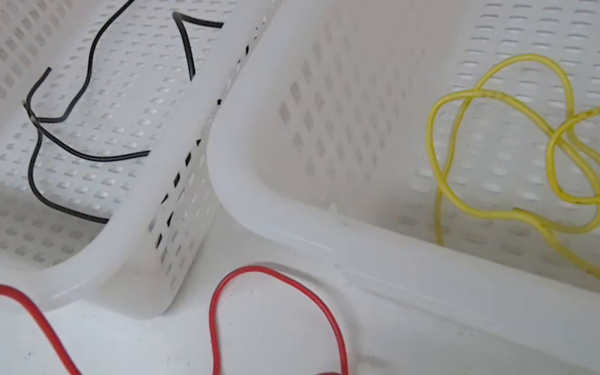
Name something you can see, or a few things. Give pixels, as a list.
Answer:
- loose red cable [78, 374]

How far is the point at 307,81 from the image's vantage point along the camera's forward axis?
0.20 metres

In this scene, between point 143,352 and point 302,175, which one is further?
point 143,352

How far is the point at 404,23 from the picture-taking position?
0.27m

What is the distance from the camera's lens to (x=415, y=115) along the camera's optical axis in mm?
292

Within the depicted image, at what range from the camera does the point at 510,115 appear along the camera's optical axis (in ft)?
0.94

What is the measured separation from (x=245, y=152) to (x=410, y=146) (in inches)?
5.49

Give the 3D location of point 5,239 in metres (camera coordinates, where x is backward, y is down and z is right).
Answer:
(-0.295, 0.030, -0.184)

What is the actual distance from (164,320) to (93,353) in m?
0.04

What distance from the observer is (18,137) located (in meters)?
0.35

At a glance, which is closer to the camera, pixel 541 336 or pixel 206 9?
pixel 541 336

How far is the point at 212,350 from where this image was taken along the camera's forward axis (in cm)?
24.0

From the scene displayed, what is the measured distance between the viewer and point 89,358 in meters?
0.25

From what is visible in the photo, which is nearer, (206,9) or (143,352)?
(143,352)

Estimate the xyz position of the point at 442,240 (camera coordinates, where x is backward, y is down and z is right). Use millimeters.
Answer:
(-249, 24, 65)

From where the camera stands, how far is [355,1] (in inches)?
9.00

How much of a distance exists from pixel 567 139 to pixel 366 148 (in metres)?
0.10

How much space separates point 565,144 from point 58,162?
0.29 meters
